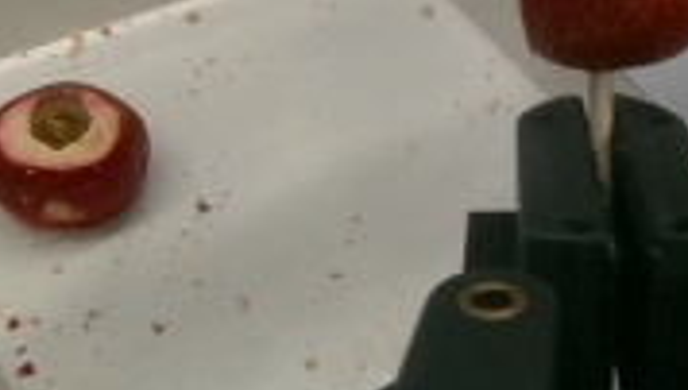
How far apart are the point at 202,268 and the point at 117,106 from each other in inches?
1.43

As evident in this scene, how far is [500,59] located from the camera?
0.218m

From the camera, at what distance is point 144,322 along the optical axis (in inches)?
6.64

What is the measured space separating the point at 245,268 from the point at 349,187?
30 mm

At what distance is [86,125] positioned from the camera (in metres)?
0.178

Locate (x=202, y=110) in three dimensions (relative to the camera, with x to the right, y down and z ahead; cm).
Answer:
(-3.1, -2.0, 19.9)

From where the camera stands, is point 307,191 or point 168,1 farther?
point 168,1

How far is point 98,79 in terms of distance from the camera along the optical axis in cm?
20.2

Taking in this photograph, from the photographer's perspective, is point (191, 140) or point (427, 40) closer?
point (191, 140)

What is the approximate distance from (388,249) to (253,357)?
0.117ft

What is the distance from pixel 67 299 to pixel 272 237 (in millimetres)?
39

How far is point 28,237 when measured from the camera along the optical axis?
0.582ft

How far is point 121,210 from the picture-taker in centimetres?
17.9

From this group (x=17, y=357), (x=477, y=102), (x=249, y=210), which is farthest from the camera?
(x=477, y=102)

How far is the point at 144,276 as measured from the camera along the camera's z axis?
174 mm

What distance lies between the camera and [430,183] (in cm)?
19.2

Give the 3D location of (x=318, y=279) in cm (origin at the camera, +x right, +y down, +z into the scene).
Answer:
(-0.4, 1.7, 17.6)

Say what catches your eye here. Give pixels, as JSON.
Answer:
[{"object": "thin wooden skewer", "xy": [597, 129]}]
